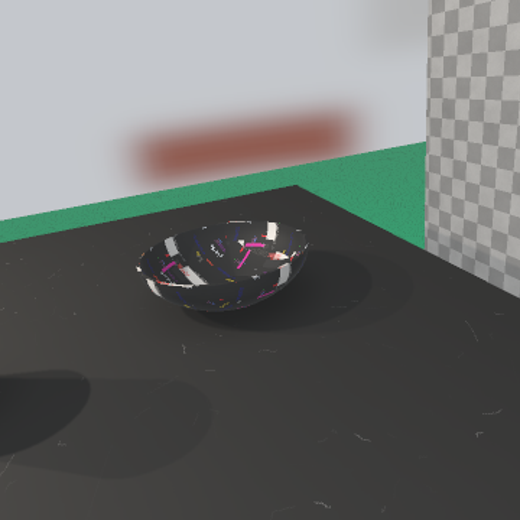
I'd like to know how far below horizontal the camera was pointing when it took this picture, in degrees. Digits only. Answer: 22
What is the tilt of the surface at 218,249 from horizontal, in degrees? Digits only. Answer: 46
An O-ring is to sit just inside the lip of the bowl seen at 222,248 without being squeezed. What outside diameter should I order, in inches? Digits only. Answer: 6
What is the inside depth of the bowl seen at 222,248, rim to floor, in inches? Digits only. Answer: 2
